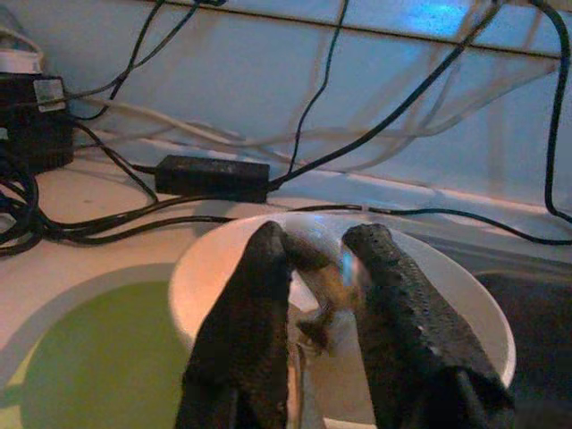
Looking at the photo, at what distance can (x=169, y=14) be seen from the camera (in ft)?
1.260

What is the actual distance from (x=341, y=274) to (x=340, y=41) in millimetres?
336

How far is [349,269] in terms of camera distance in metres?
0.086

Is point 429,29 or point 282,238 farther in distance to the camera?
point 429,29

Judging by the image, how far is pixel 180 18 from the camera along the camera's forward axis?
383 millimetres

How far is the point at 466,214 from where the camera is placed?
1.400 ft

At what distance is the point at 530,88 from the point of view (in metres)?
0.356

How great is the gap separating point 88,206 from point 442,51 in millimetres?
386

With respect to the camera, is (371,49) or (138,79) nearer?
(371,49)

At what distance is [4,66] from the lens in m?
0.370

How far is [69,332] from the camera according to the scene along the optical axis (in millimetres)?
201

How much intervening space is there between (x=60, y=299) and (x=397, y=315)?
10.09 inches

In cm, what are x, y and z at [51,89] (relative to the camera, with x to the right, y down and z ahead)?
(-26.6, -14.2, 40.3)

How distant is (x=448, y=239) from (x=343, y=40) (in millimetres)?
239

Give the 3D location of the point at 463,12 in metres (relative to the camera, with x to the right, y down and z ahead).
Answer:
(0.166, -0.192, 0.336)

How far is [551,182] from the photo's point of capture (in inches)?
13.27
